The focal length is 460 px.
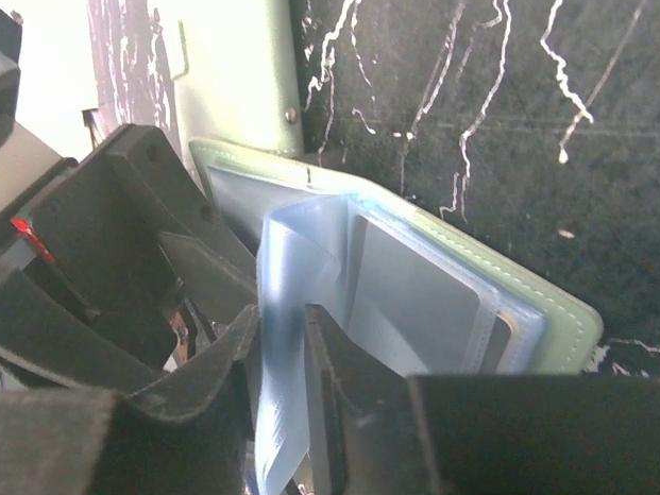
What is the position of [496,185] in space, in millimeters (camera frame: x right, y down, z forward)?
(43, -16, 123)

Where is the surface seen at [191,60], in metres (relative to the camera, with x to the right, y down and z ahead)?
(-0.058, -0.079, 0.190)

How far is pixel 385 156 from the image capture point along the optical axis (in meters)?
0.155

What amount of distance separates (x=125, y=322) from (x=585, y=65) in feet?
0.572

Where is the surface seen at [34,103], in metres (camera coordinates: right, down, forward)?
(-0.400, -0.195, 0.588)

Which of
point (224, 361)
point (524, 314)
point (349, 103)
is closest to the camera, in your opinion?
point (224, 361)

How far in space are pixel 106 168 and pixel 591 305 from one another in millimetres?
161

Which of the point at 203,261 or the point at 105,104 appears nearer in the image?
the point at 203,261

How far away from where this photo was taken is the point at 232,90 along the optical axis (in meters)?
0.178

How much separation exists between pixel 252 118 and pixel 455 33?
0.271 ft

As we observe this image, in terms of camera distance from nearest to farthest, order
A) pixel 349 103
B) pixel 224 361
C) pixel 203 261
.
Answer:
pixel 224 361
pixel 349 103
pixel 203 261

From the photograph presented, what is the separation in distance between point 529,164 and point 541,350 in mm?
46

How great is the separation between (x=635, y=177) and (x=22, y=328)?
0.158 m

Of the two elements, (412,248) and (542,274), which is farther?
(412,248)

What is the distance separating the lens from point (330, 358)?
9.5cm

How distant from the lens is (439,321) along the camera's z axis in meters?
0.141

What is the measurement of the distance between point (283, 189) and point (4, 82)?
0.095 m

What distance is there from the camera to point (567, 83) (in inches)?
4.08

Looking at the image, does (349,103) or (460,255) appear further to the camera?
(349,103)

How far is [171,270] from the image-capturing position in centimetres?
20.5

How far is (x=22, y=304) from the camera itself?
12.8 centimetres

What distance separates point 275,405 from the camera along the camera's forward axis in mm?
146

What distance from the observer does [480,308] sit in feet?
0.420
